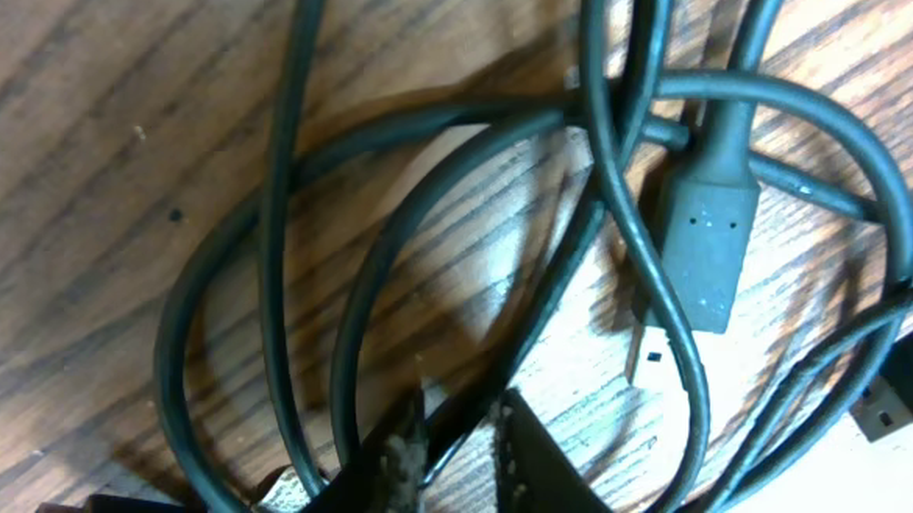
How far are the fingers' ends from the black USB plug at (912, 395)?
a. 8.9 cm b. 2.4 cm c. 1.2 cm d. 4.6 cm
Answer: a.
